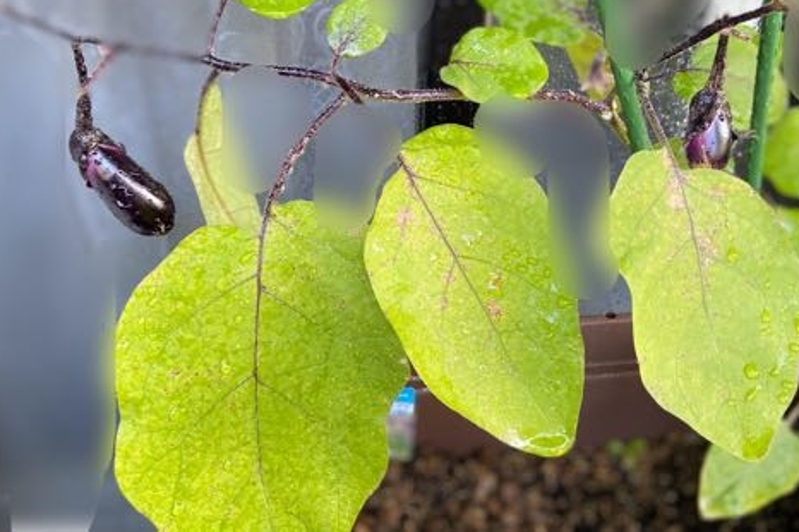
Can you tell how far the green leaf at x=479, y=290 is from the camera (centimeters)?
I'd estimate 65.3 centimeters.

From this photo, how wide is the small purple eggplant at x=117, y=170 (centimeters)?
Looks like 2.2 centimeters.

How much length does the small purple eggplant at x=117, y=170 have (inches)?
3.5 inches or so.

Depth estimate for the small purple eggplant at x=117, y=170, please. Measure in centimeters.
It's roughly 67.1 centimeters from the lens.

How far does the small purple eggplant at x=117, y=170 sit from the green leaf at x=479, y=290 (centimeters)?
Straight line: 16.2 centimeters.

